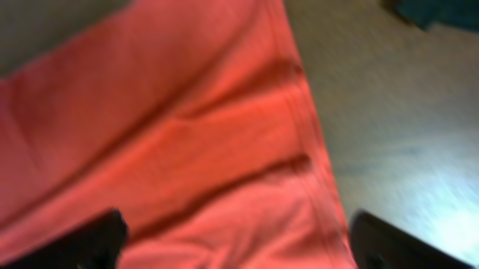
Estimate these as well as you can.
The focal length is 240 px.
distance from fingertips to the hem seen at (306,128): 15 centimeters
